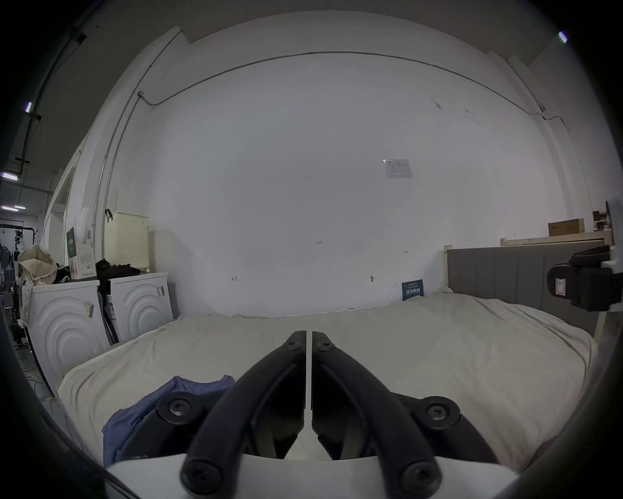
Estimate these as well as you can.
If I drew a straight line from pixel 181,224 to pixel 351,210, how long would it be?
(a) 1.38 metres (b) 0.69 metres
a
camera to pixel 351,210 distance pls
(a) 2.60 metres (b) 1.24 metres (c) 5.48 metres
b
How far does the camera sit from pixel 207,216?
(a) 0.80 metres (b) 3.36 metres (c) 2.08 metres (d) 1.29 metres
d
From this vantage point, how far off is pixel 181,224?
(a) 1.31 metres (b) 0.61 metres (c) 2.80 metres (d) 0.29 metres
a
